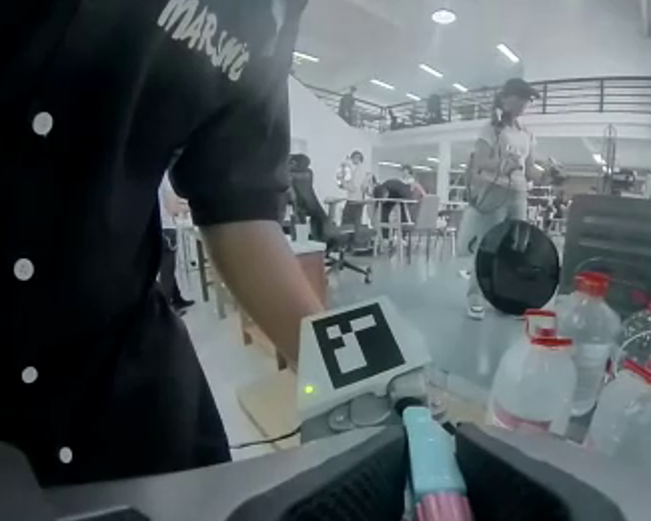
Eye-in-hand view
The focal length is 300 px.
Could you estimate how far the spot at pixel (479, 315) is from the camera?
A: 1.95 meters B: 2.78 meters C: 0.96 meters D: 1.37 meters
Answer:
A
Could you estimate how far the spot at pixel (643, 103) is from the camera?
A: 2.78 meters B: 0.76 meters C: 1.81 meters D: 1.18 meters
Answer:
A
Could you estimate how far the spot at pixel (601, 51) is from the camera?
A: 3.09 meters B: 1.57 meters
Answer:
A
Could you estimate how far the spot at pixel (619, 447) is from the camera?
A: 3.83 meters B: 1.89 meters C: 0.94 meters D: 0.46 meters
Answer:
D
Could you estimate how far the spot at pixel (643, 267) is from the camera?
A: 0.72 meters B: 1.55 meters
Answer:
A
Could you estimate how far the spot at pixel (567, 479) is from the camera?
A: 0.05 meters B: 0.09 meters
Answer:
A
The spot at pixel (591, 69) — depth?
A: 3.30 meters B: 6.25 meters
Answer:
A
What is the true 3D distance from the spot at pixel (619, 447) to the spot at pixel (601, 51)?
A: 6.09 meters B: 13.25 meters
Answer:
A
